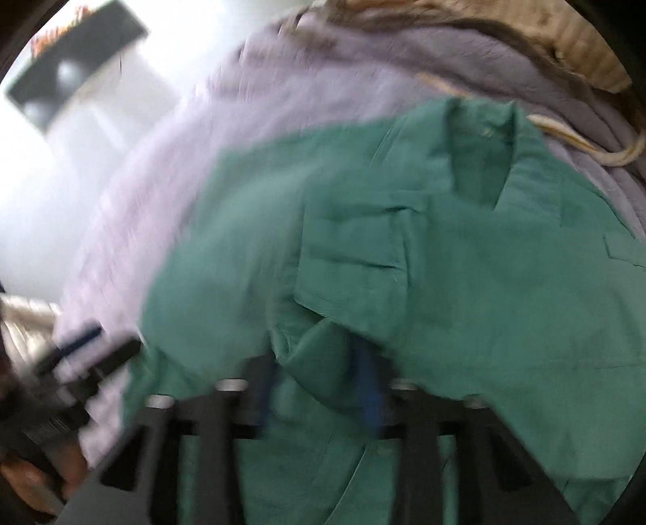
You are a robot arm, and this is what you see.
The point at 323,339 appears at a camera distance of 0.10 meters.
Measured from the camera, the point at 286,140 is 0.24 meters away.
The point at 365,339 sits 0.10 meters from the camera.
From where the picture was taken, the point at 162,200 is about 0.31 meters away.
